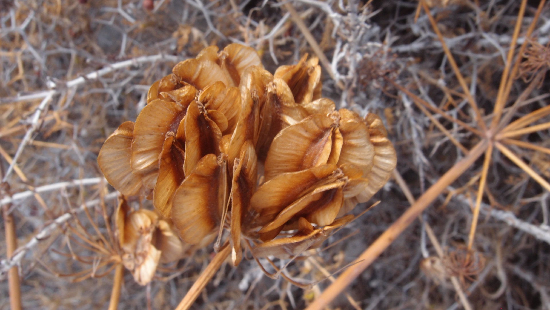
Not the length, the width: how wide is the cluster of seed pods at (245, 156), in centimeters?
3.6 cm.

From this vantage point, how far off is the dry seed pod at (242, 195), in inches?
1.9 in.

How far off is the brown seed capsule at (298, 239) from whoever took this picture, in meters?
0.045 m.

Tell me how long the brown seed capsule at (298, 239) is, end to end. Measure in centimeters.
1.2 cm.

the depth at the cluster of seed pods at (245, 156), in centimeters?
4.5 cm.

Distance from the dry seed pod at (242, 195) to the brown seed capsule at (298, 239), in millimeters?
9 mm.

